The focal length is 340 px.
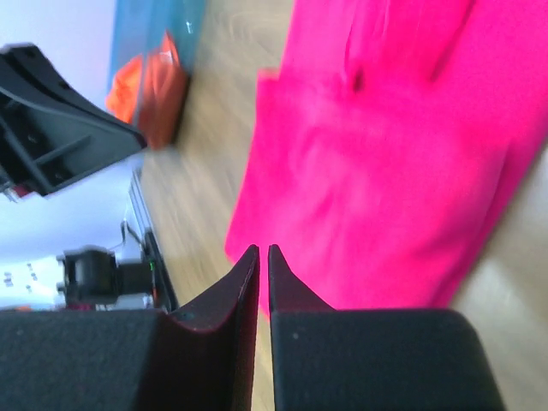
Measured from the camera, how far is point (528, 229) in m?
0.15

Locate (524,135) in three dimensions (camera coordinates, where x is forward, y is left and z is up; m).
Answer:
(0.147, -0.109, 0.032)

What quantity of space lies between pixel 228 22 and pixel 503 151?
340mm

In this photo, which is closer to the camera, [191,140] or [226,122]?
[226,122]

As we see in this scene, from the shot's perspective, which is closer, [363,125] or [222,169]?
[363,125]

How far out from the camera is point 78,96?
236mm

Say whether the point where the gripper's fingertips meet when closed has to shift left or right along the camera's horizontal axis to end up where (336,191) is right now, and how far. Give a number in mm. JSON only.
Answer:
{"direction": "right", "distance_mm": 47}

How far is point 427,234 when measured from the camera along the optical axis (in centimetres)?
17.9

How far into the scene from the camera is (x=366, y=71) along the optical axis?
21.7 centimetres

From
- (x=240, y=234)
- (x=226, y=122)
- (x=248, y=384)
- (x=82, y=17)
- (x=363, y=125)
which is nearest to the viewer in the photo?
(x=248, y=384)

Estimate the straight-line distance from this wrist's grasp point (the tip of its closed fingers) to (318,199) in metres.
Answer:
0.11

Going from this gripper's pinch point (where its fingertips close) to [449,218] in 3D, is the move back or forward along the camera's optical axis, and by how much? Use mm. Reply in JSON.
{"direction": "forward", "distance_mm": 19}

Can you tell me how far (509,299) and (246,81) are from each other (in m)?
0.30

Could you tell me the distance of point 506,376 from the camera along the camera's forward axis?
0.15 m

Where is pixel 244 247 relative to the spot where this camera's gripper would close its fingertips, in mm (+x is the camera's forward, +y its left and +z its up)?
(190, 26, -20)

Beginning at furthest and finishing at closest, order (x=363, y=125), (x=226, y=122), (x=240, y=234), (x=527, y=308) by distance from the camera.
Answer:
(x=226, y=122)
(x=240, y=234)
(x=363, y=125)
(x=527, y=308)

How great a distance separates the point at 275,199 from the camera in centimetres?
29.8

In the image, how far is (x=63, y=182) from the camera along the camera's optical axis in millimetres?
238

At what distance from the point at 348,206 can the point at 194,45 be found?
14.58 inches

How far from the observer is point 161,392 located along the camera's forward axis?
0.115ft

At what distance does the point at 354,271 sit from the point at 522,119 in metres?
0.12

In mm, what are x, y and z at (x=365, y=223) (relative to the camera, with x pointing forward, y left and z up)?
(214, -56, -10)

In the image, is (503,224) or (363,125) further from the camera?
(363,125)

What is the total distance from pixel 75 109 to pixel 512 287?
27.1 cm

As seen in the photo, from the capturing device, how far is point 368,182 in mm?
211

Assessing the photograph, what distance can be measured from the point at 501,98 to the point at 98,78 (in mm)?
662

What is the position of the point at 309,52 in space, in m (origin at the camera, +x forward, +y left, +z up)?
(0.266, -0.027, 0.123)
